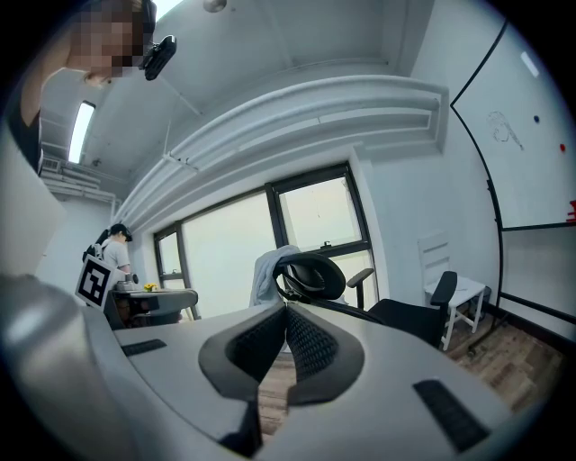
farther from viewpoint point (222, 227) vs point (365, 165): point (222, 227)
deeper object, point (302, 141) vs point (209, 299): point (209, 299)
point (185, 131) distance from lens (m): 0.88
range to point (296, 240) (m): 1.48
point (352, 293) distance to camera (m): 1.31
